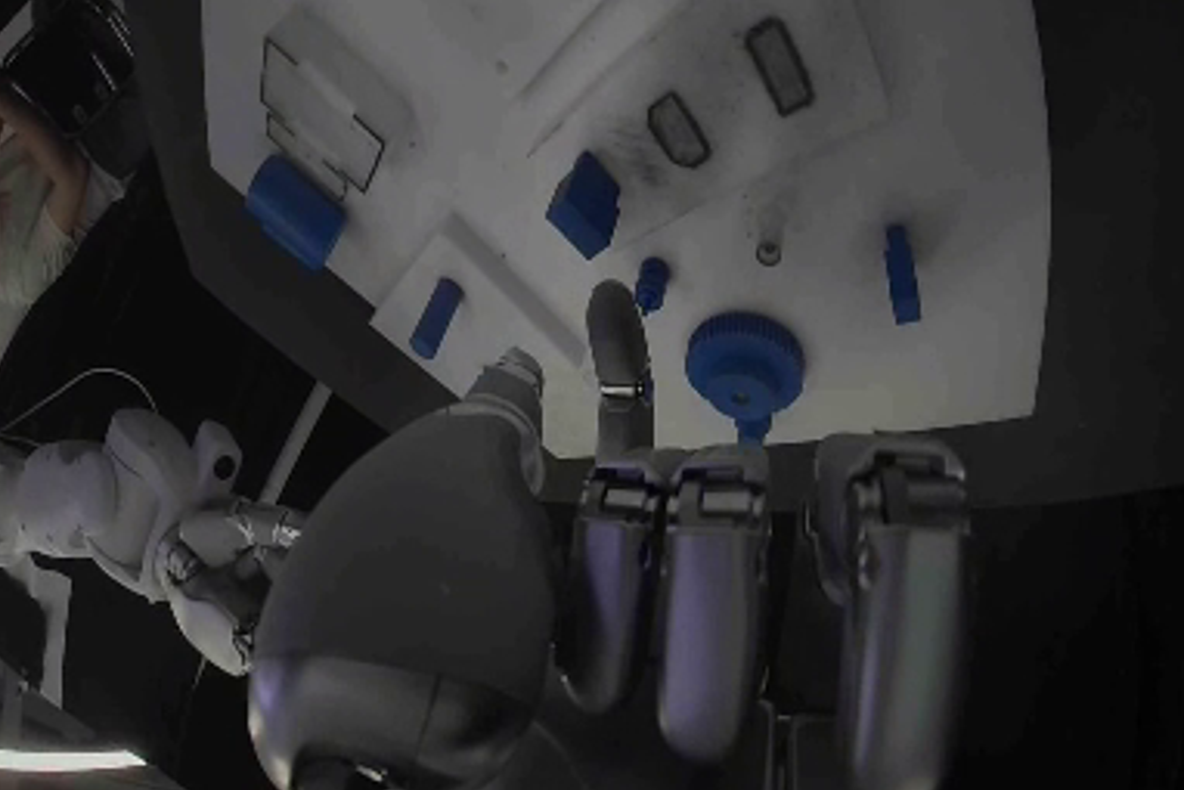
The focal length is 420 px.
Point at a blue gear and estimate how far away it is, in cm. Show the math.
Pixel: (748, 367)
Edges: (713, 400), (785, 328)
Size in pixels = sqrt((785 - 713)^2 + (400 - 328)^2) = 102 px
Physical size ≈ 4.7 cm
Depth = focal length * physical size / size in pixels = 420 * 4.7 / 102 = 19.4 cm
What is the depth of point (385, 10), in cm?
12.6
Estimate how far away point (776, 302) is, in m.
0.168
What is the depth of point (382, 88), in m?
0.152
